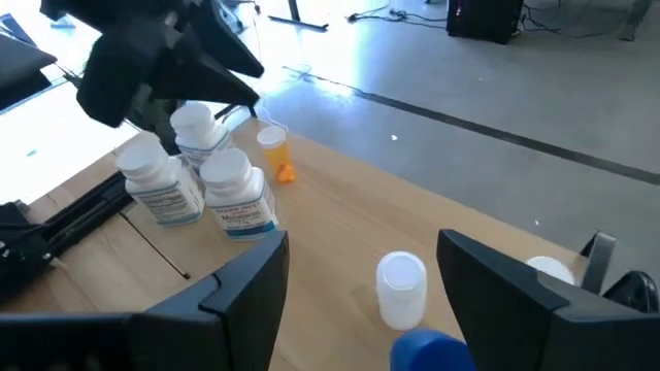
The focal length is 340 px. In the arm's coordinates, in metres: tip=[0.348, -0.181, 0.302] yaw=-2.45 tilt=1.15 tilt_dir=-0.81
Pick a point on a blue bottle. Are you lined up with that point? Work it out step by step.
Blue bottle: pixel (433, 353)
Where the gripper would land if lowered vertically: (387, 342)
Offset right in the image: about 0.021 m
Offset up in the image: about -0.012 m
Image right, in the arm's axes = (cos(yaw), sin(yaw)) = (cos(-2.45), sin(-2.45)) = (-0.770, -0.638)
Image up, in the arm's axes = (-sin(yaw), cos(yaw)) = (0.638, -0.770)
Move = offset right * image right + offset up * image up = 0.021 * (-0.770, -0.638) + (-0.012) * (0.638, -0.770) = (-0.024, -0.004) m
New position = tip + move = (0.348, -0.181) + (-0.024, -0.004) = (0.324, -0.185) m
Distance to move = sqrt((-0.024)^2 + (-0.004)^2) = 0.024 m
Lined up (within 0.02 m)? 0.024 >= 0.02, so no
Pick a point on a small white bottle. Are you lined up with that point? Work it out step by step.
Small white bottle: pixel (401, 289)
Where the gripper would land if lowered vertically: (387, 342)
Offset right in the image: about 0.012 m
Offset up in the image: about 0.033 m
Image right, in the arm's axes = (cos(yaw), sin(yaw)) = (cos(-2.45), sin(-2.45)) = (-0.770, -0.638)
Image up, in the arm's axes = (-sin(yaw), cos(yaw)) = (0.638, -0.770)
Move = offset right * image right + offset up * image up = 0.012 * (-0.770, -0.638) + 0.033 * (0.638, -0.770) = (0.012, -0.033) m
New position = tip + move = (0.348, -0.181) + (0.012, -0.033) = (0.360, -0.214) m
Distance to move = sqrt(0.012^2 + (-0.033)^2) = 0.035 m
Lined up (within 0.02 m)? 0.035 >= 0.02, so no
